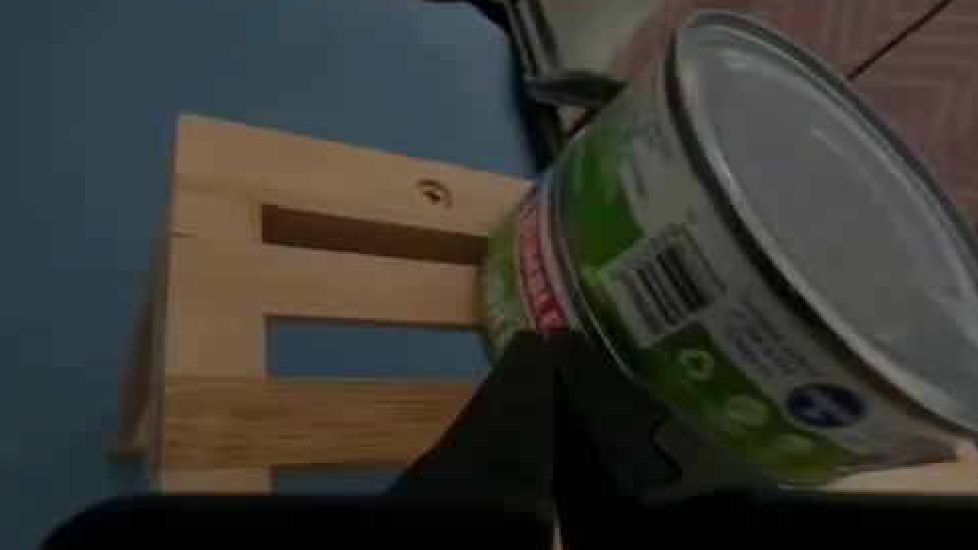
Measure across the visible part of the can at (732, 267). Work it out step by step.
Physical size: about 7.8 cm
Opposite edges: (575, 139), (950, 445)
Size in pixels = sqrt((950 - 575)^2 + (445 - 139)^2) = 484 px
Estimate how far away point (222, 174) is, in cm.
12.6
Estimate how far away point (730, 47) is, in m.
0.13
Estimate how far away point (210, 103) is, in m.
0.34
